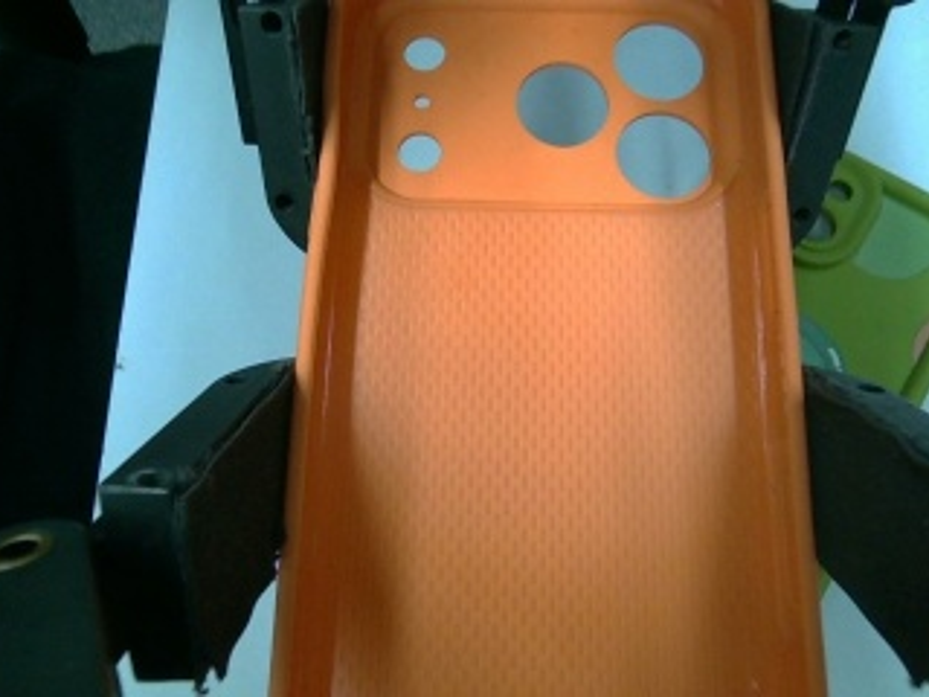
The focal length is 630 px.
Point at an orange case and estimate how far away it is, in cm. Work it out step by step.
Location: (550, 544)
Edges: (300, 348), (796, 348)
Span in the image = 796 − 300 = 496 px
Physical span ≈ 6.6 cm
Distance = focal length × physical span / span in the image = 630 × 6.6 / 496 = 8.4 cm
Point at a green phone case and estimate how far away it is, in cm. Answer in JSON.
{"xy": [895, 254], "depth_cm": 18.5}
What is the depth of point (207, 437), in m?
0.07
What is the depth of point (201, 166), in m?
0.20
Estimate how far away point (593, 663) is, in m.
0.08
